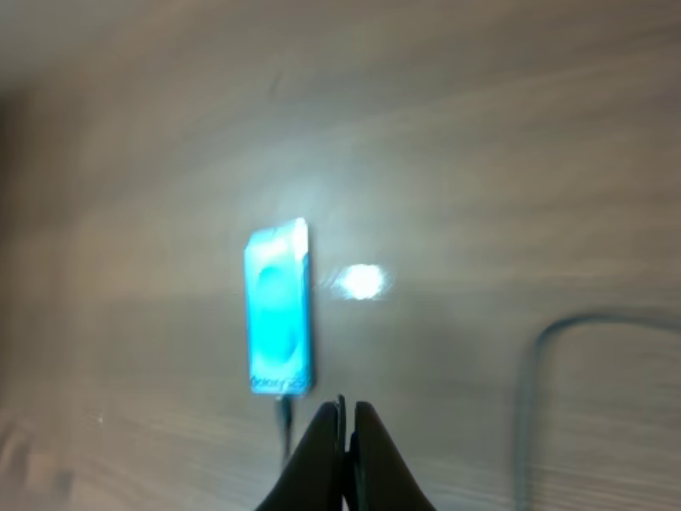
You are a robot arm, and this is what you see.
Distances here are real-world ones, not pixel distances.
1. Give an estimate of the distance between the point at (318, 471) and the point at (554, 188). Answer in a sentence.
As the crow flies, the point at (318, 471) to the point at (554, 188) is 0.287 m.
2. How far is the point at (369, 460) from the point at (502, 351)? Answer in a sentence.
Measured in 3D, the distance from the point at (369, 460) to the point at (502, 351) is 0.269 m.
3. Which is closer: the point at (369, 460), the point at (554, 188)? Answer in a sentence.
In this photo, of the point at (369, 460) and the point at (554, 188), the one closer to the camera is the point at (369, 460).
